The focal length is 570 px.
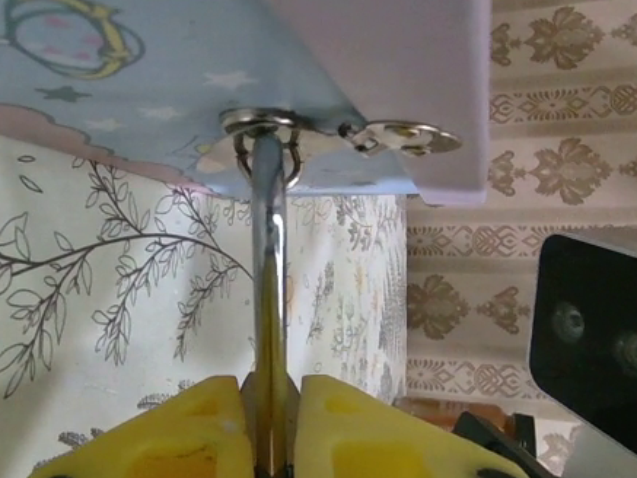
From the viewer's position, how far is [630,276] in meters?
0.126

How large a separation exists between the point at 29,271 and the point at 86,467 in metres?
0.042

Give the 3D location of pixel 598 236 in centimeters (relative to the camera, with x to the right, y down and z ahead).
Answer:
(6.5, -0.1, 13.8)

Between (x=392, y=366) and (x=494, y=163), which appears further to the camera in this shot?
(x=494, y=163)

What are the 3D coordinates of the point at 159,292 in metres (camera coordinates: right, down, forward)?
(-0.039, 0.013, 0.136)

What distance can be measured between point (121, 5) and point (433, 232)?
0.594 metres

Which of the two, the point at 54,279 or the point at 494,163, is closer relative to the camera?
the point at 54,279

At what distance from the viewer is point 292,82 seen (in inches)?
2.81

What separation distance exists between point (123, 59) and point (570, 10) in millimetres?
651

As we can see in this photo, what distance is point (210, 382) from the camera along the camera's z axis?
8.8 centimetres

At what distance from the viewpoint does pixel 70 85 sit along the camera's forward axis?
68 mm

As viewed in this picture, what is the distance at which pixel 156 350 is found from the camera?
5.31 inches

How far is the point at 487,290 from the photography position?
24.02 inches

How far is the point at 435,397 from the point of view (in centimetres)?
61.7

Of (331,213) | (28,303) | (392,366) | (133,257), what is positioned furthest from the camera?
(392,366)

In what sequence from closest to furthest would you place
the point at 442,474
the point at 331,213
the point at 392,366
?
the point at 442,474, the point at 331,213, the point at 392,366

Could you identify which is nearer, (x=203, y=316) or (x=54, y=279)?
(x=54, y=279)

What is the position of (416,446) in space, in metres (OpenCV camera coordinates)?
(0.012, 0.026, 0.074)

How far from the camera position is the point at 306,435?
0.075m

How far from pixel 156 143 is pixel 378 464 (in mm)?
63

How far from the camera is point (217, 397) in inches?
3.33

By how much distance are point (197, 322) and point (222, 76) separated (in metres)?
0.098

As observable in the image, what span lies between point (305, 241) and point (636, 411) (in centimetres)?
14.7
